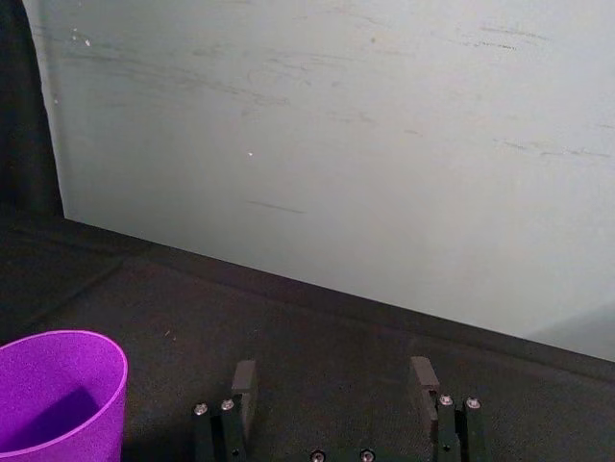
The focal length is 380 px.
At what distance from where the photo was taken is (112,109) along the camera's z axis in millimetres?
711

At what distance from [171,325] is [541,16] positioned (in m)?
0.594

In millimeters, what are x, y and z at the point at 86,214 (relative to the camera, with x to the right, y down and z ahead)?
(-483, -38, 826)

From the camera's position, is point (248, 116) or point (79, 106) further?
point (79, 106)

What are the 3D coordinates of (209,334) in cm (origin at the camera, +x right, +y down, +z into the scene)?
(-8.2, 8.6, 31.6)

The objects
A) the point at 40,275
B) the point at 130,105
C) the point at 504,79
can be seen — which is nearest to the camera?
the point at 40,275

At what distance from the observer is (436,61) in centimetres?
55.3

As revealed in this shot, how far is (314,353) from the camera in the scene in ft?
1.032

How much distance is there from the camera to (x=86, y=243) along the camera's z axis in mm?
405

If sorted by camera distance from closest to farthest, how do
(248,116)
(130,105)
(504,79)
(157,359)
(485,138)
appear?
1. (157,359)
2. (504,79)
3. (485,138)
4. (248,116)
5. (130,105)

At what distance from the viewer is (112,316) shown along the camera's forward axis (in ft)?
1.040

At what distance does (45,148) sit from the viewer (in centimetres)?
72.8

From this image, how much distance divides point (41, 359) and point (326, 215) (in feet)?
1.801

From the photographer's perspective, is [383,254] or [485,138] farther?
[383,254]

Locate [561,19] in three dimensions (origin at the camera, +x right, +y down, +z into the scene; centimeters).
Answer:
(33.9, -28.2, 49.9)

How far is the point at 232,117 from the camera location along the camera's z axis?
66.1cm

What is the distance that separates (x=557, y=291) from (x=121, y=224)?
856 mm

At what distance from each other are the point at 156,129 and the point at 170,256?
0.396m

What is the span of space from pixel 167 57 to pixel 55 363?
1.993ft

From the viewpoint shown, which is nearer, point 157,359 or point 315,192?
point 157,359

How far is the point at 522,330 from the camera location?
692 mm

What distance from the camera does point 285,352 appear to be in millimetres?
312

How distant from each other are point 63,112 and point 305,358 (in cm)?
72.8
